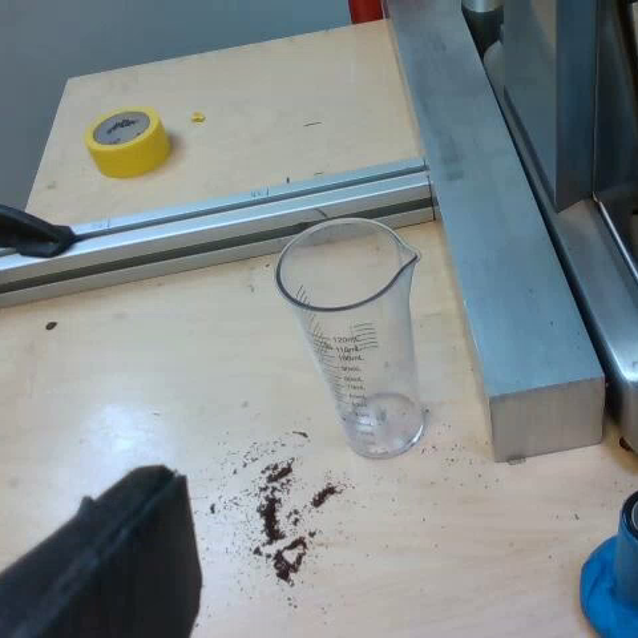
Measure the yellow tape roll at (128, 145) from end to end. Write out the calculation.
True span ≈ 5.2 cm
Edges: (93, 157), (163, 127)
Span in pixels = √((163 - 93)² + (157 - 127)²) = 76 px
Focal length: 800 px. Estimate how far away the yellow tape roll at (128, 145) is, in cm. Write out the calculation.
Depth = focal length × true span / span in pixels = 800 × 5.2 / 76 = 54.7 cm
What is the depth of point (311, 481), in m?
0.384
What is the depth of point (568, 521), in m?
0.354
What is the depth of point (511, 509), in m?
0.361
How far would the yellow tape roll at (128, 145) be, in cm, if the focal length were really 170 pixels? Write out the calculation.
Depth = focal length × true span / span in pixels = 170 × 5.2 / 76 = 11.6 cm
